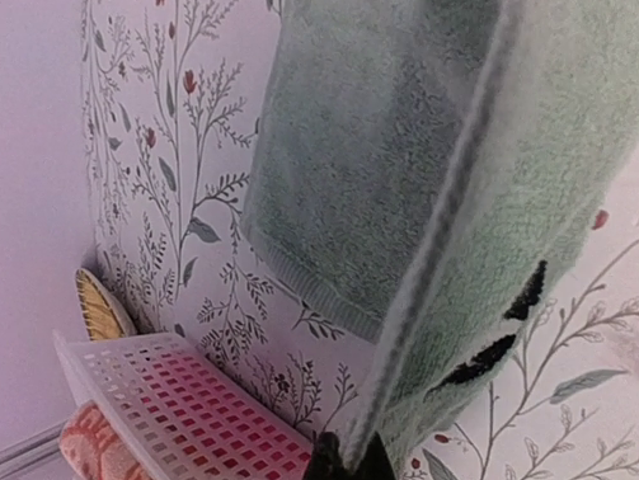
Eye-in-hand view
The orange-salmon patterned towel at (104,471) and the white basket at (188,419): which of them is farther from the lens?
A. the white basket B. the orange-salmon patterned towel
A.
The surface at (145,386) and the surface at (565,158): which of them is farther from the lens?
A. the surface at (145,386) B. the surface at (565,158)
A.
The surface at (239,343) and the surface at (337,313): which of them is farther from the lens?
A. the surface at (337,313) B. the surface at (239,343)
B.
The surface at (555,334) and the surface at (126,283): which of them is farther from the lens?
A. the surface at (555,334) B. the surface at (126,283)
B.
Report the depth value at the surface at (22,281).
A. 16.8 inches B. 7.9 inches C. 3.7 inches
A.
